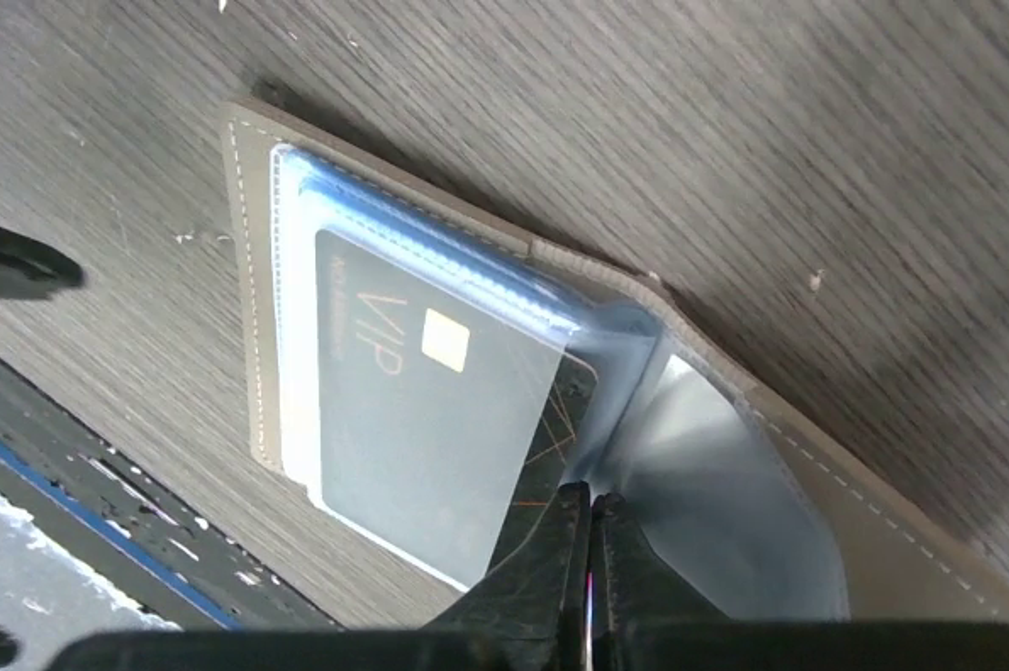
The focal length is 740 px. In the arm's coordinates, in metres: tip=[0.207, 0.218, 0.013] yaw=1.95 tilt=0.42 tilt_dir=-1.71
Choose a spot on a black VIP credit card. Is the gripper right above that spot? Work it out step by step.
Black VIP credit card: at (451, 419)
Where the gripper would land: (602, 482)
Error right in the picture ≈ -0.025 m
Error up in the picture ≈ 0.020 m
Picture right, in the arm's axes = (cos(yaw), sin(yaw)) = (cos(1.95), sin(1.95)) = (-0.370, 0.929)
Picture up, in the arm's axes = (-sin(yaw), cos(yaw)) = (-0.929, -0.370)
Move = error right × picture right + error up × picture up = -0.025 × (-0.370, 0.929) + 0.020 × (-0.929, -0.370) = (-0.009, -0.031) m
New position = tip + move = (0.207, 0.218) + (-0.009, -0.031) = (0.198, 0.187) m
Distance to move = √((-0.009)² + (-0.031)²) = 0.032 m
Lined up (within 0.02 m)? 0.032 ≥ 0.02, so no
